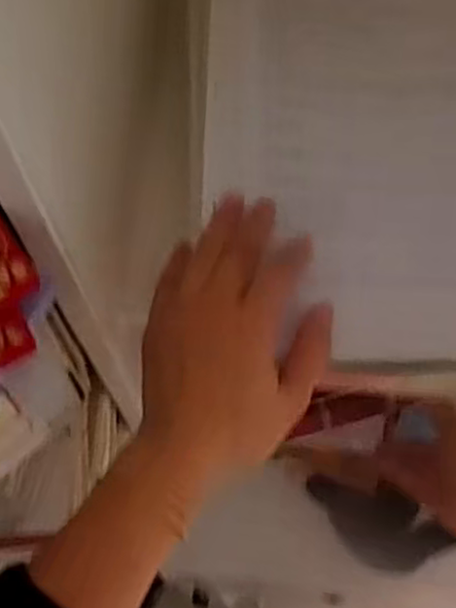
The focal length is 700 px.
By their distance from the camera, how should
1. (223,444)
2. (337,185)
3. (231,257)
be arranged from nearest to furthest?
1. (223,444)
2. (231,257)
3. (337,185)

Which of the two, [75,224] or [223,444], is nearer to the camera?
[223,444]

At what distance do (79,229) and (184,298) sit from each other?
0.404 feet

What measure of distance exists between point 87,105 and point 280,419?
0.251m

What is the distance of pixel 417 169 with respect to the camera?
0.410 meters

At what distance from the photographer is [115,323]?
446mm

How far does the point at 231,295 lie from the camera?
35.5 centimetres

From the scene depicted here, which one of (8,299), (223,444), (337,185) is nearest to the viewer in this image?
(8,299)

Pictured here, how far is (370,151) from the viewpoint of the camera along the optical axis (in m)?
0.419

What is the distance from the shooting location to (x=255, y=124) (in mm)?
425

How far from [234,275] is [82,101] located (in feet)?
0.590

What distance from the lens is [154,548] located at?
1.074ft

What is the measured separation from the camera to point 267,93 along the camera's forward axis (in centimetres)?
43.5

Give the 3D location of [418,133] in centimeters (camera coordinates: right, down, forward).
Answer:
(11.1, -9.9, 42.0)

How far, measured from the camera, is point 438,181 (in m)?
0.404

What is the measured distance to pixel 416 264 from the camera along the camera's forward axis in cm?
39.0

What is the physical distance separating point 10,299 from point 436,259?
22.5 centimetres

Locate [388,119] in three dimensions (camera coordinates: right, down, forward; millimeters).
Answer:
(95, -109, 426)

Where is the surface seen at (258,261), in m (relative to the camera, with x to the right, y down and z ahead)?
(0.016, -0.022, 0.378)

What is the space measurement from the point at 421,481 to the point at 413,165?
0.807 ft

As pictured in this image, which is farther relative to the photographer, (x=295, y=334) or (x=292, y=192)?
(x=292, y=192)

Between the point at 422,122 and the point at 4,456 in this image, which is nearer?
the point at 4,456

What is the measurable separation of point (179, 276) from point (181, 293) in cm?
1.6
